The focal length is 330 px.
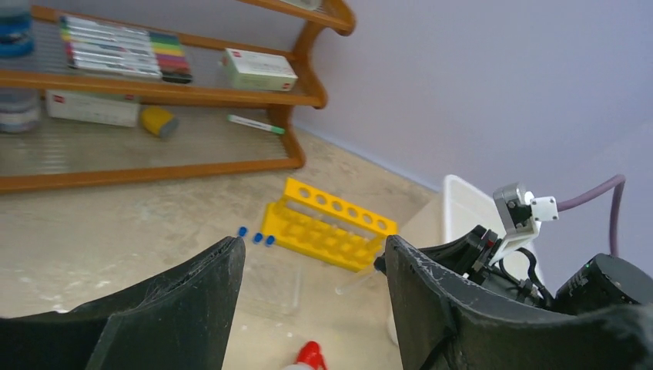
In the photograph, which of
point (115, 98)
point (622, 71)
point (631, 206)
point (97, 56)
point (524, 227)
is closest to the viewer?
point (524, 227)

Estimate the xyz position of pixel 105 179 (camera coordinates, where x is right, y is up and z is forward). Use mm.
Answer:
(-322, 12, 470)

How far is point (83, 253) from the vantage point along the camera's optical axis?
42.6 centimetres

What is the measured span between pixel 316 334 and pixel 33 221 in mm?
415

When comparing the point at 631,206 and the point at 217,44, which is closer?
the point at 217,44

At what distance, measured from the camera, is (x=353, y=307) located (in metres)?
0.59

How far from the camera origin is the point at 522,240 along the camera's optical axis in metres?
0.29

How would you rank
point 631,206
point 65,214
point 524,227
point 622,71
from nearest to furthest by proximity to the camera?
point 524,227
point 65,214
point 622,71
point 631,206

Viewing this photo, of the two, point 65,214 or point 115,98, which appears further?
point 115,98

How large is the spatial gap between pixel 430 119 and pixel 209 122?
50.4cm

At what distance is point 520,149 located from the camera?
86.4 centimetres

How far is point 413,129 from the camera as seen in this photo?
2.703 feet

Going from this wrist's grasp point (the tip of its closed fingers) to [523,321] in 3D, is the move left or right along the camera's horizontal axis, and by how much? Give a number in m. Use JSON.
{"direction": "right", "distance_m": 0.039}

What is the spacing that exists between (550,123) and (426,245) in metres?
0.48

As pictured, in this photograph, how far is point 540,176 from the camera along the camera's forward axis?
0.93 metres

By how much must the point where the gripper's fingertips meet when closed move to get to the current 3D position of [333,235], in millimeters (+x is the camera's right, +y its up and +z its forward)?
(11, -60, 446)

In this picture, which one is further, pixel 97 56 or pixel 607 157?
pixel 607 157

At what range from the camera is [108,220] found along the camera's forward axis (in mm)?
465

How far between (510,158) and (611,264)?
0.69m

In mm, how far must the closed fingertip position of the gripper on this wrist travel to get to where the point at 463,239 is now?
219

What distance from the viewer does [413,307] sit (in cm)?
10.1

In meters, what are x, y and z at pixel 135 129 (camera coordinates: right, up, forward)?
(-0.338, 0.102, 0.568)

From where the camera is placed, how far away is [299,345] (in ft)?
1.63

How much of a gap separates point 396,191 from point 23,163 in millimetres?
719

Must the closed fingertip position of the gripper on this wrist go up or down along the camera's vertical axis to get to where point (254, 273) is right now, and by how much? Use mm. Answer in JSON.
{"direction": "down", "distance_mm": 110}

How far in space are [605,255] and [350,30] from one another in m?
0.47

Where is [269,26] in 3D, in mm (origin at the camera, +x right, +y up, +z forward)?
(-119, 315, 643)
